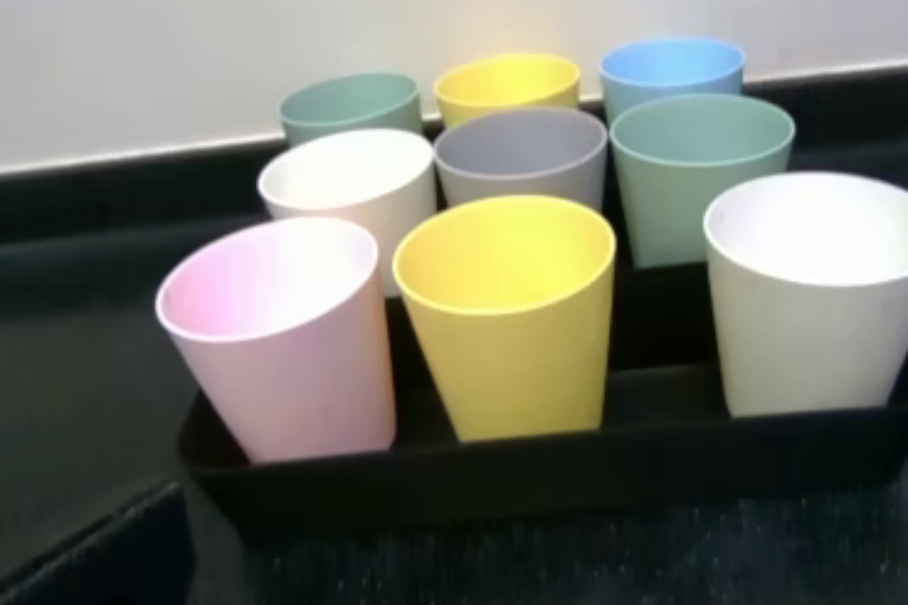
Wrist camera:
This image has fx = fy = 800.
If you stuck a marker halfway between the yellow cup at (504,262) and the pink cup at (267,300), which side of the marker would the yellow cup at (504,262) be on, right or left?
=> Right
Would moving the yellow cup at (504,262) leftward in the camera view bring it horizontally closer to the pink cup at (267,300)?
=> Yes
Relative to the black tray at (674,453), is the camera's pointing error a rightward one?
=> No
